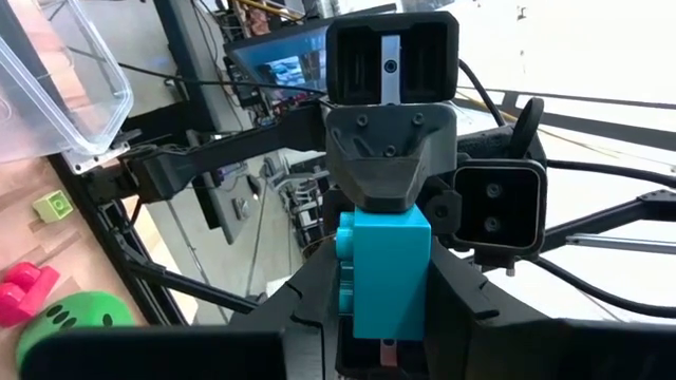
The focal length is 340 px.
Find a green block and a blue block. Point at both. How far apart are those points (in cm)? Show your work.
Green block: at (53, 206), depth ≈ 44.3 cm
Blue block: at (391, 236), depth ≈ 8.4 cm
Difference across the image ≈ 38.9 cm
Depth difference = 44.3 − 8.4 = 35.9 cm
Straight-line distance = √(difference across the image² + depth difference²) = √(38.9² + 35.9²) = 52.9 cm
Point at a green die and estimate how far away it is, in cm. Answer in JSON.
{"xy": [90, 309], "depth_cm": 38.3}
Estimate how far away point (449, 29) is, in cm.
14.8
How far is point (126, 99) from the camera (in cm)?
46.4
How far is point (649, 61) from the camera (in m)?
1.601
